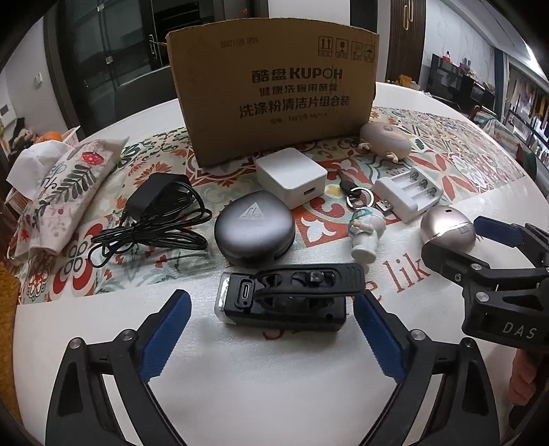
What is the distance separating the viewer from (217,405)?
0.086m

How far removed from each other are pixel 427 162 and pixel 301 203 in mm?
206

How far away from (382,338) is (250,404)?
7.8 centimetres

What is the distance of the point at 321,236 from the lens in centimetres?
15.3

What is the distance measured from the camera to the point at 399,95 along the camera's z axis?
1.525 feet

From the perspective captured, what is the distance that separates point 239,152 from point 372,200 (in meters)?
0.141

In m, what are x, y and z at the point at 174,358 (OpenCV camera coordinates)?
(-0.060, 0.077, 0.103)

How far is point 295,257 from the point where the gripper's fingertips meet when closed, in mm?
28

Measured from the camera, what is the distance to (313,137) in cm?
22.8

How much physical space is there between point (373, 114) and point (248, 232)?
357mm

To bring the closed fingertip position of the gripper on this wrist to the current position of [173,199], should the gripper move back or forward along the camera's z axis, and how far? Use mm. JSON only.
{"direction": "forward", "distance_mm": 28}

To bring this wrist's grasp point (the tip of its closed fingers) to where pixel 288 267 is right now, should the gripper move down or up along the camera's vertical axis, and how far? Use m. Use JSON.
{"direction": "up", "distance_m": 0.020}

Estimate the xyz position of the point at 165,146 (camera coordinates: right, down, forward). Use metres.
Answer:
(-0.160, -0.131, 0.269)

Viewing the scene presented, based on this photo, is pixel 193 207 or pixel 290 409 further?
pixel 193 207

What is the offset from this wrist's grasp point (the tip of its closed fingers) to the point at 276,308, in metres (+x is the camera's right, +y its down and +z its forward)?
(0.002, 0.001, -0.034)

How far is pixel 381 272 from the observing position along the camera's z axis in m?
0.132

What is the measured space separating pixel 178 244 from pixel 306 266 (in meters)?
0.097

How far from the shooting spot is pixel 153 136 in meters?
0.303

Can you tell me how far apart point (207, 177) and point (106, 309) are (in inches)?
6.31

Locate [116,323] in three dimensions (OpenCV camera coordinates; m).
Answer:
(-0.115, 0.067, 0.114)

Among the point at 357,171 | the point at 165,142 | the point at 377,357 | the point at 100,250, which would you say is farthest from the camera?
the point at 165,142

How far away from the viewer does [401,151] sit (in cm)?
19.7

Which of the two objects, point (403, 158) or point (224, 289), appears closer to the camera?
point (224, 289)

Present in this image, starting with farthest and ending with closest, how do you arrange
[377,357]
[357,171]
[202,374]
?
[357,171], [202,374], [377,357]

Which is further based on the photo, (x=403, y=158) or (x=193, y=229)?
(x=403, y=158)

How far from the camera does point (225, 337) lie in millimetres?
112

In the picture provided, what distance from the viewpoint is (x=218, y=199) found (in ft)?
0.604
